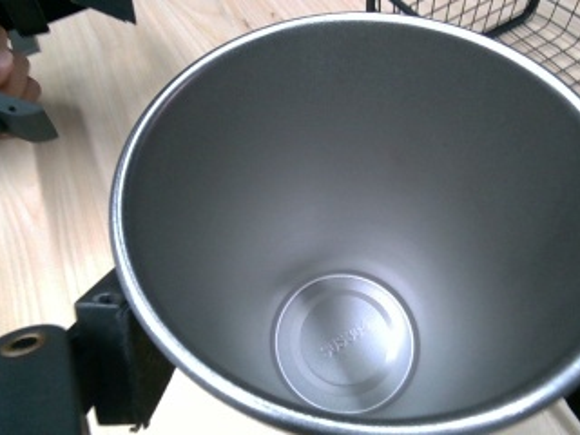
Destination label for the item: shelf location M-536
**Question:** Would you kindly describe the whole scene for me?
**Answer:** The view looks down into an empty grey metal cup that fills most of the picture, with dark gripper parts at its lower left. Behind it is a light wood-grain surface, with part of a black wire basket at the upper right. At the upper left, part of a hand is visible near some dark pieces.

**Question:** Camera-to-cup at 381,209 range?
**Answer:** Approximately 11.1 cm.

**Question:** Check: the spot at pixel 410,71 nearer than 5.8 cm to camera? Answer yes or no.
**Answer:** no

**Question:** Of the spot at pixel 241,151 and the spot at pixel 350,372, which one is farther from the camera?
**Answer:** That would be the spot at pixel 350,372.

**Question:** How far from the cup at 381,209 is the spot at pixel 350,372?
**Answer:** Straight line: 5.0 cm.

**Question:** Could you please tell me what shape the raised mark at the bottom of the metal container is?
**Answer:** Round, like a disc

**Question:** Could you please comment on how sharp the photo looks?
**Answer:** The photo is a little soft and grainy, though the main objects are still easy to make out.

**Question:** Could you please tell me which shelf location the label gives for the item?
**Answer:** The label gives the shelf location as M-536.

